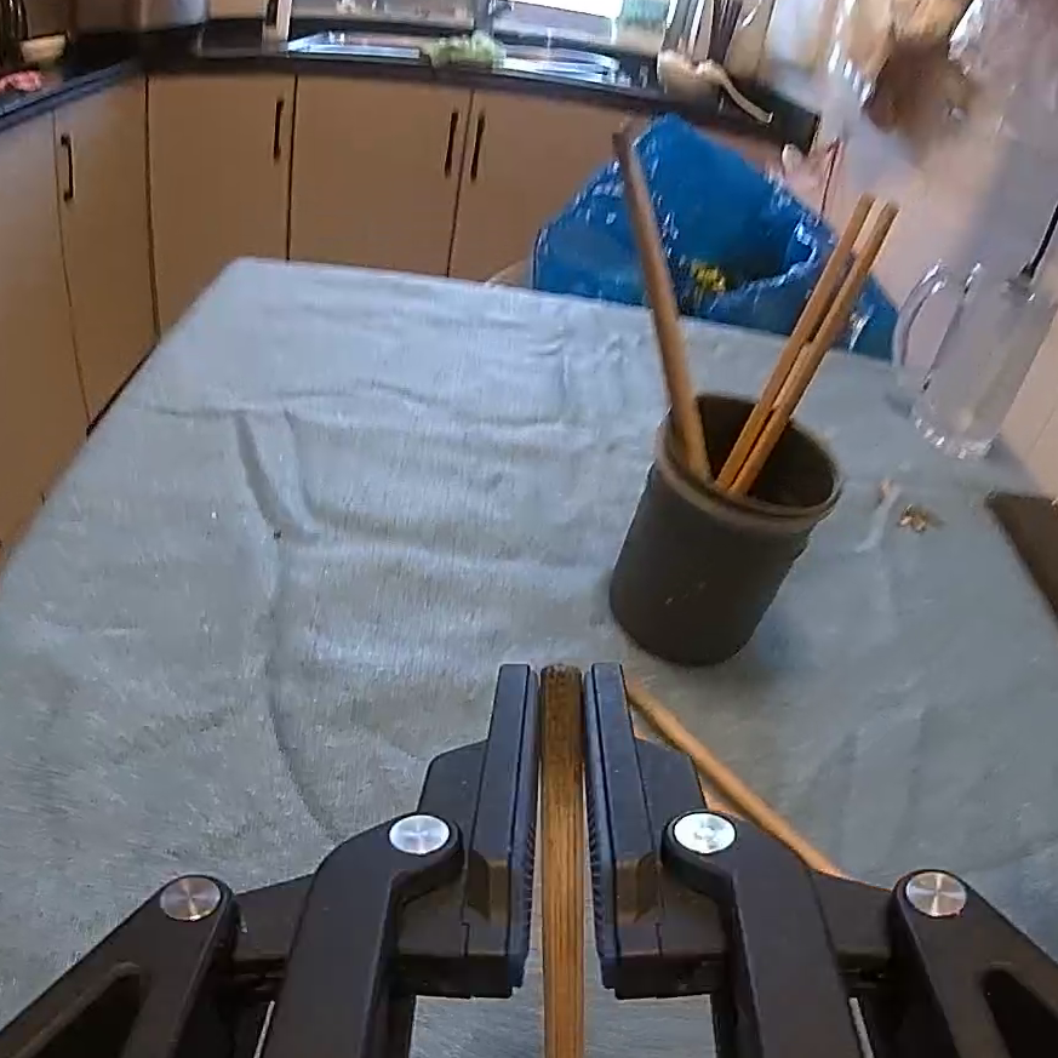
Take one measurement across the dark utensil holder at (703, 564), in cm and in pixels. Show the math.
Real span ≈ 7.1 cm
Opposite edges: (635, 511), (793, 563)
Span in the image = √((793 − 635)² + (563 − 511)²) = 166 px
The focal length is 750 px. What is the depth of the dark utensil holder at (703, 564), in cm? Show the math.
Depth = focal length × real span ÷ span in the image = 750 × 7.1 ÷ 166 = 32.1 cm
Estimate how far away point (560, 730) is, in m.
0.12
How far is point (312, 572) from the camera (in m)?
0.34
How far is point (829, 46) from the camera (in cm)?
127.6
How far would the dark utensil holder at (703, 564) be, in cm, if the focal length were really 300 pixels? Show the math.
Depth = focal length × real span ÷ span in the image = 300 × 7.1 ÷ 166 = 12.8 cm
